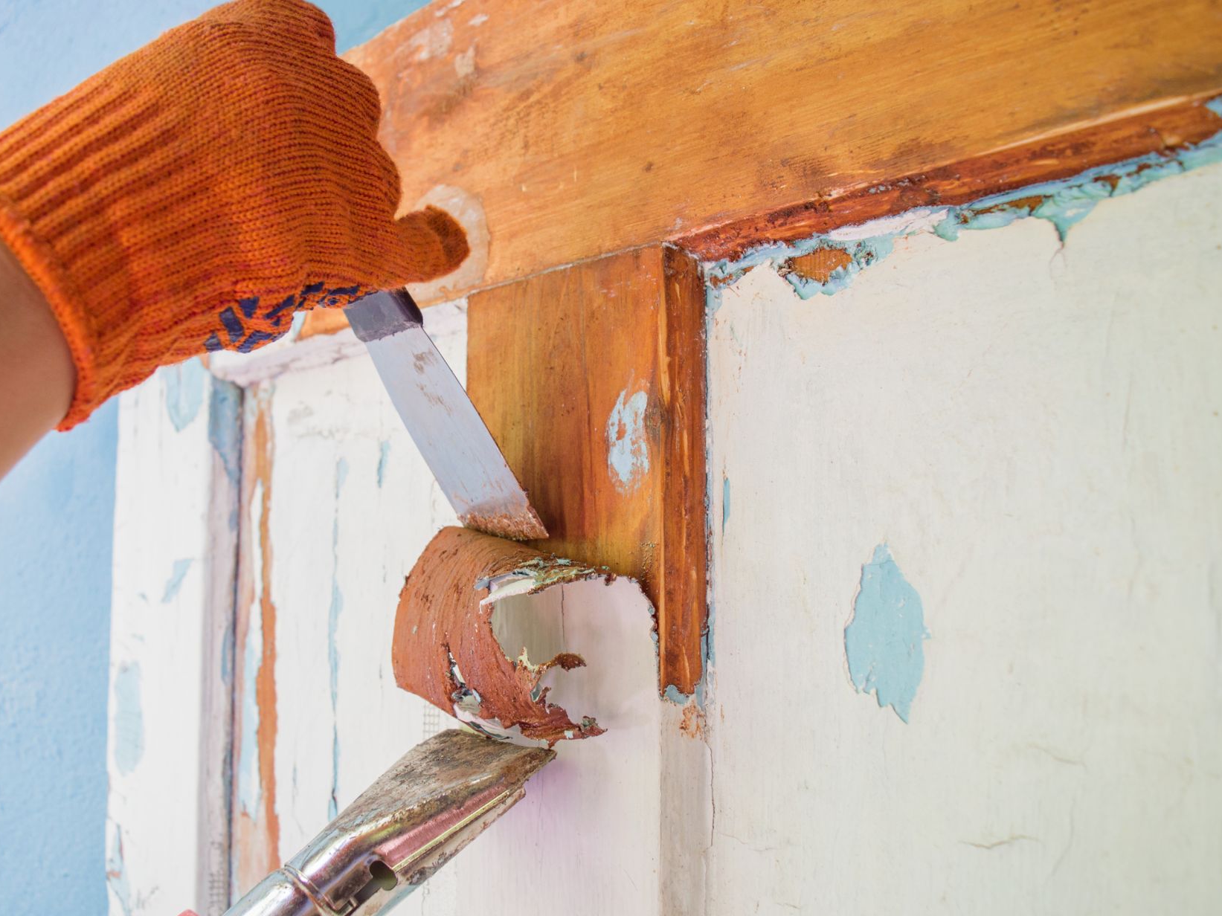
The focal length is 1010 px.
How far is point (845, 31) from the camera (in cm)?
30.2
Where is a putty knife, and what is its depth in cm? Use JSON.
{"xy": [442, 417], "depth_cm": 34.5}
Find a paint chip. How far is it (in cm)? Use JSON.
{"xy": [472, 642], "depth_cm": 31.9}
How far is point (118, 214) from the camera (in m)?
0.265
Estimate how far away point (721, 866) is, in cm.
33.5
